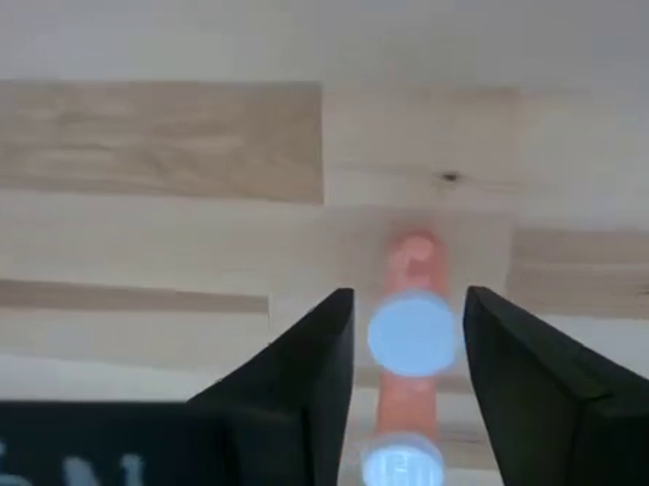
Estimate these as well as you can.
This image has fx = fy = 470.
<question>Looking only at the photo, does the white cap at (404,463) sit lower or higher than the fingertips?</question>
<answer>lower</answer>
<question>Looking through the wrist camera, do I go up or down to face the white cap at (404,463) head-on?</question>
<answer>down</answer>
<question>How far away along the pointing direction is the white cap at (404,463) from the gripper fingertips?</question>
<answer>0.6 in</answer>
